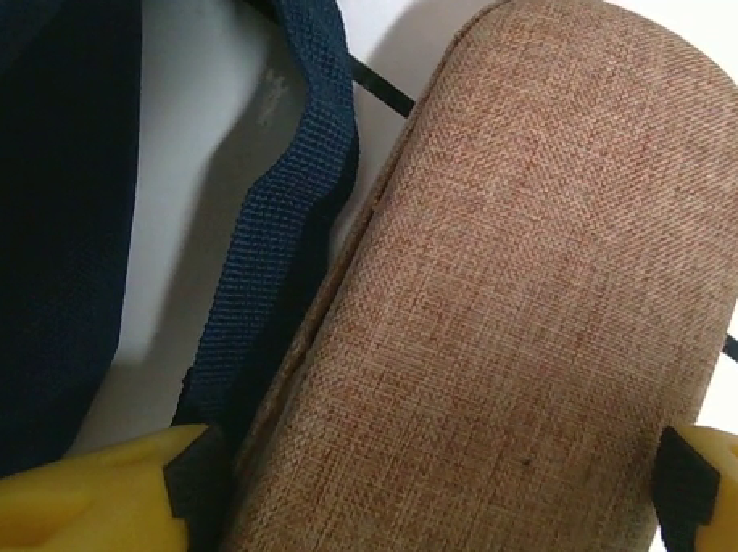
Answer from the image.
Input: distance camera the loose bag strap @ <290, 206>
Round it.
Output: 11 centimeters
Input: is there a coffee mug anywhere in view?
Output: no, there isn't
Input: Is the loose bag strap @ <290, 206> left or right of the robot hand?
Output: left
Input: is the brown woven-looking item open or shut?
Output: shut
Input: How much up or down, in gripper terms, separates the jaws' aim from the loose bag strap @ <290, 206>? Round it.
Output: 3 centimeters up
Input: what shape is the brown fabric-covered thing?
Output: long with rounded edges
Input: With respect to the gripper, is the case @ <548, 287> located on the left or on the right?
Output: right
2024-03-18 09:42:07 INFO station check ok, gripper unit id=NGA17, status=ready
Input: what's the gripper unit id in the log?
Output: NGA17
